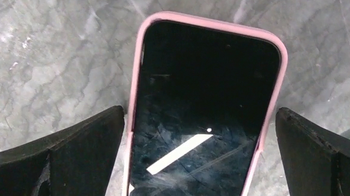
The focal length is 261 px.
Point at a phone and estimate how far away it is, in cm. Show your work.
Pixel: (205, 116)
Edges: (128, 115), (266, 133)
Span in pixels = sqrt((266 - 128)**2 + (133 - 115)**2) = 139 px
Actual span ~ 7.9 cm
Distance from the camera = focal length * actual span / span in pixels = 261 * 7.9 / 139 = 14.8 cm
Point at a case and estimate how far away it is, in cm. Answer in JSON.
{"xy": [132, 93], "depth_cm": 14.2}
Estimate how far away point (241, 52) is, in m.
0.13
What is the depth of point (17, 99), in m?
0.15
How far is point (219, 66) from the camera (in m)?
0.14
